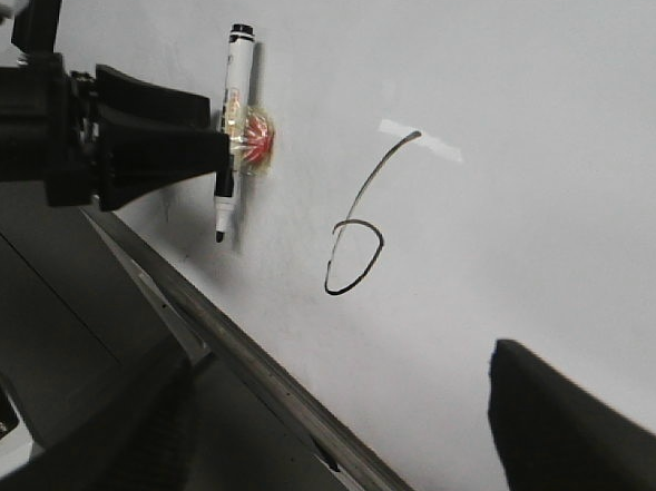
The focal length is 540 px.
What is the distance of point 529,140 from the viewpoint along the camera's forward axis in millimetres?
235

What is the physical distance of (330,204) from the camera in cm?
32.3

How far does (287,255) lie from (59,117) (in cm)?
15.0

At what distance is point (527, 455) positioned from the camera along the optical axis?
0.10 meters

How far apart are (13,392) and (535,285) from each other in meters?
0.51

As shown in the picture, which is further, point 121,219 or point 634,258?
point 121,219

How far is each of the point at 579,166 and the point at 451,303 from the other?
3.40 inches

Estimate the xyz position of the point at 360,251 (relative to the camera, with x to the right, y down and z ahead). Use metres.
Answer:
(0.018, 0.003, 0.306)

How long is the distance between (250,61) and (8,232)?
101.1 cm

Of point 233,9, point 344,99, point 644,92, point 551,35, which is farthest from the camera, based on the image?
point 233,9

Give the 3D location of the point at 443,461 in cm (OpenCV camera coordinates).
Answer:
(5.7, 10.7, 27.1)

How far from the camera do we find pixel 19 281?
121.7 centimetres

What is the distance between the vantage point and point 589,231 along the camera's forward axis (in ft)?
0.72

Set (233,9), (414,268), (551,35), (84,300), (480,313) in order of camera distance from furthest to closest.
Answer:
1. (84,300)
2. (233,9)
3. (414,268)
4. (480,313)
5. (551,35)

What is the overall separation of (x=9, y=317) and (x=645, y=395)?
1.33 metres

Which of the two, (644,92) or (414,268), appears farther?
(414,268)

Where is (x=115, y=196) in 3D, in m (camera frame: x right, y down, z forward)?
(-0.107, -0.025, 0.278)

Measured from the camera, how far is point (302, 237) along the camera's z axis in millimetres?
341

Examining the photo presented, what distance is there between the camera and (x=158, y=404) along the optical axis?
0.307 ft

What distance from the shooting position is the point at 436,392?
273 millimetres

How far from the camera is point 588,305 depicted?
0.721 feet

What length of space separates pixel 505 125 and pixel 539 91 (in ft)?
0.07

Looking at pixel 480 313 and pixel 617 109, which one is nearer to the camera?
pixel 617 109
